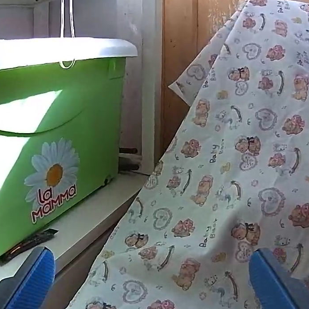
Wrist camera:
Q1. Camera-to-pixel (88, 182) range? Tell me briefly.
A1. About 47.6 cm from the camera.

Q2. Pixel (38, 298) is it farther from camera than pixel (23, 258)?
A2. no

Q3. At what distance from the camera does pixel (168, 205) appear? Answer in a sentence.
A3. Pixel (168, 205) sits about 40.3 cm away.

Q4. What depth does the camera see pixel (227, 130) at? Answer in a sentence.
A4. The depth is 40.4 cm.

